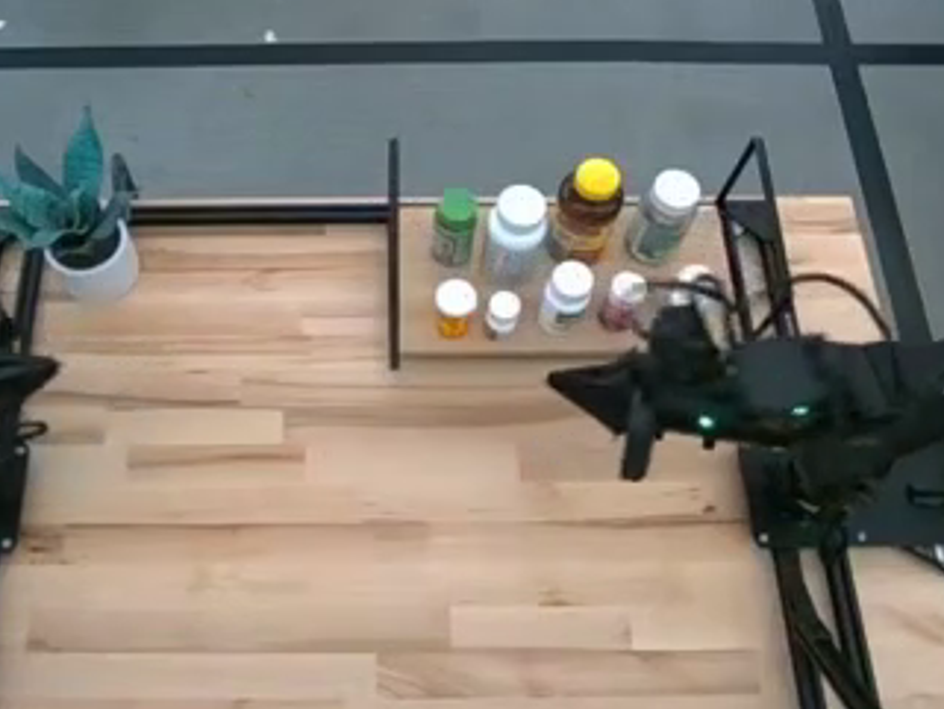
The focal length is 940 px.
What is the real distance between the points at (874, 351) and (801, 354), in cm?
10.7
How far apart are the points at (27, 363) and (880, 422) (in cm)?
66.4
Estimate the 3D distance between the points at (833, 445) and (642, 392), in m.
0.25
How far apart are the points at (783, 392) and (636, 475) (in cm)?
12.7
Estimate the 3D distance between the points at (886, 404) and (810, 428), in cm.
5.8
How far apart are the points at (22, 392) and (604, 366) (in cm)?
48.4
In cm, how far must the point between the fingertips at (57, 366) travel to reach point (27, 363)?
2.4
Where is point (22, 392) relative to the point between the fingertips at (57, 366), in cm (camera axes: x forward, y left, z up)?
0.0, 2.8, -2.1
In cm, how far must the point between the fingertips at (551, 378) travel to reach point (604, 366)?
4.7
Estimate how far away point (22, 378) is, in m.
0.72
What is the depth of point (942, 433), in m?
0.86
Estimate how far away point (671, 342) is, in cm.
73.0
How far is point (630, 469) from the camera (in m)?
0.73
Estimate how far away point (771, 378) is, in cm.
67.8
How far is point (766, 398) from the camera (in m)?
0.68
